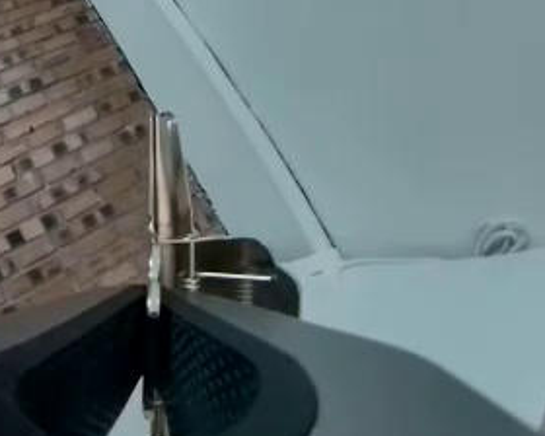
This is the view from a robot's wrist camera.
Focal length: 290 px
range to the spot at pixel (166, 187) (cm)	13.0
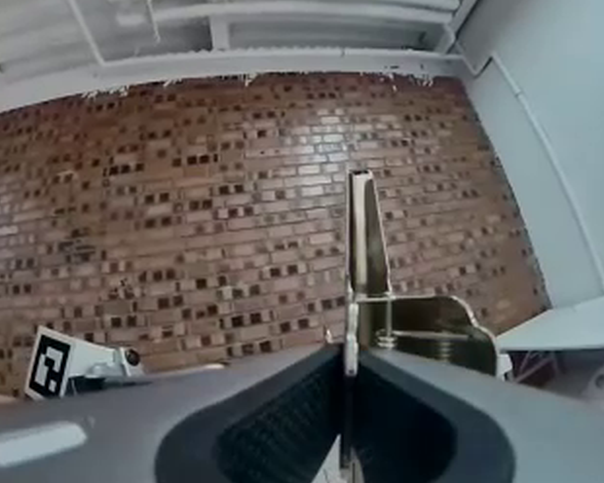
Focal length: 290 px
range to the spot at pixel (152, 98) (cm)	149.2
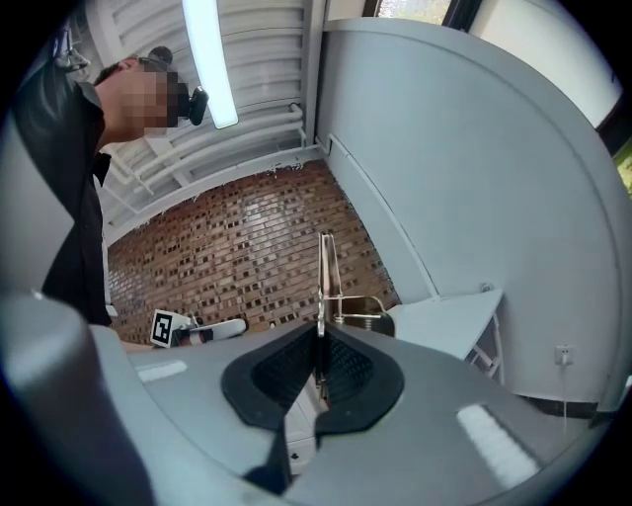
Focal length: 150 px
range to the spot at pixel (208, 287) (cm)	102.6
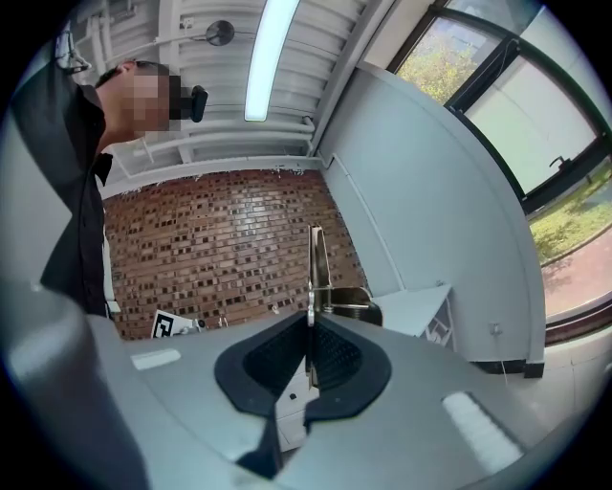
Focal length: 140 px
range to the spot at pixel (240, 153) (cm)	167.0
